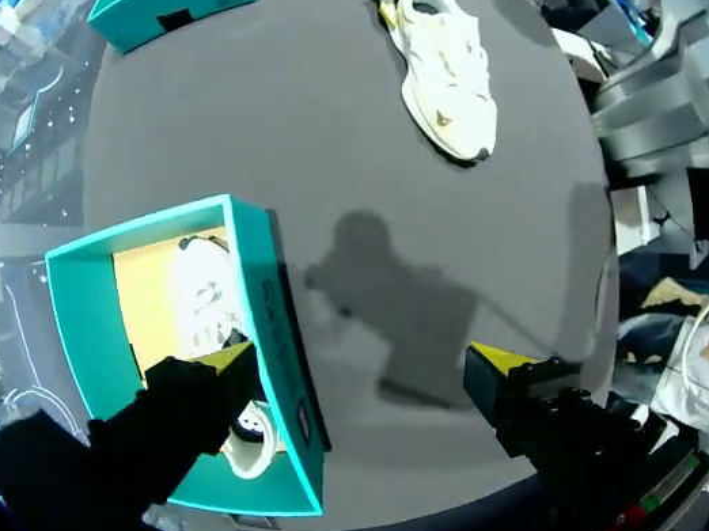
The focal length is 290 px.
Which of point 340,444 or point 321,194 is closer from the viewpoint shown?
point 321,194

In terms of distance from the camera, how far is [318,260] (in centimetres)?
36.5

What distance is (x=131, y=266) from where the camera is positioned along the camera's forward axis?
34.1 cm

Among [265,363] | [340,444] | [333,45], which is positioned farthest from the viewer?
[340,444]

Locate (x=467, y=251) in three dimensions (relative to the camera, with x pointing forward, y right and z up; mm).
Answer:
(376, 156, 17)

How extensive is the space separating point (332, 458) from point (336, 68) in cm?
59.9

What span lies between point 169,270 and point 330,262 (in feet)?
0.769

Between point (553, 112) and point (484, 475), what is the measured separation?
711 millimetres

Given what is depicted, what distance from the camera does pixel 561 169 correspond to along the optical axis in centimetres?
37.5

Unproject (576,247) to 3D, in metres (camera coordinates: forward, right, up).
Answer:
(0.387, 0.380, 0.023)

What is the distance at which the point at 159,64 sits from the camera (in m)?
0.321

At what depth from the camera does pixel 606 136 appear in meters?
0.541

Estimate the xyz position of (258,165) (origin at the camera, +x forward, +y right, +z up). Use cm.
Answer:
(35.1, -12.9, 13.1)

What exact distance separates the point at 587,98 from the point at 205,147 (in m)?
1.093

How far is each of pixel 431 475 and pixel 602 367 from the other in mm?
420

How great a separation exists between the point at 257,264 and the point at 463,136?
281 millimetres

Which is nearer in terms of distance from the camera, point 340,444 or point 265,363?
point 265,363

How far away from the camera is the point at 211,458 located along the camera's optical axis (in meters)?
0.360

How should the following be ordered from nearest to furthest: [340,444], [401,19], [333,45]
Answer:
1. [401,19]
2. [333,45]
3. [340,444]

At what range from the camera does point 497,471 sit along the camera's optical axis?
0.421 meters

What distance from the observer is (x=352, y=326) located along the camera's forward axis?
1.229ft

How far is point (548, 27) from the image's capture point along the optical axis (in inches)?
13.79

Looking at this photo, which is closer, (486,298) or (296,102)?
(296,102)
